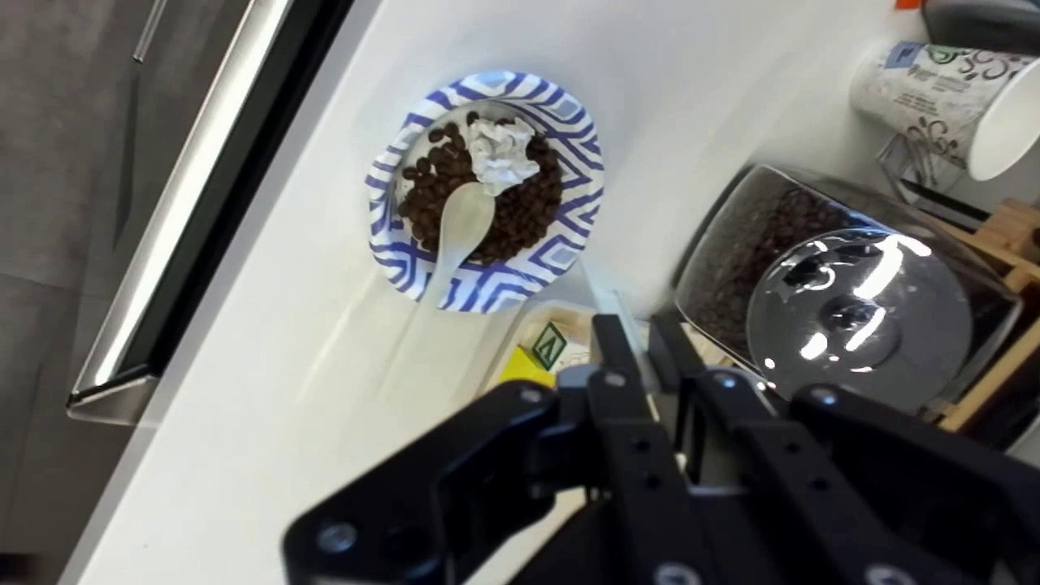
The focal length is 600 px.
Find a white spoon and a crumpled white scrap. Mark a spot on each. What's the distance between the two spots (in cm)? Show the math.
White spoon: pixel (466, 218), depth ≈ 36.8 cm
Crumpled white scrap: pixel (503, 155), depth ≈ 34.9 cm
Gap in the image plane ≈ 4.1 cm
Depth gap = 36.8 - 34.9 = 1.9 cm
Distance = √(gap in the image plane² + depth gap²) = √(4.1² + 1.9²) = 4.5 cm
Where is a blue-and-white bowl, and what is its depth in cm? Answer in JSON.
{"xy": [581, 175], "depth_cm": 37.7}
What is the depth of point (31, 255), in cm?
106.9
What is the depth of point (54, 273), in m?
1.100
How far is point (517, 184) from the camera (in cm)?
36.1
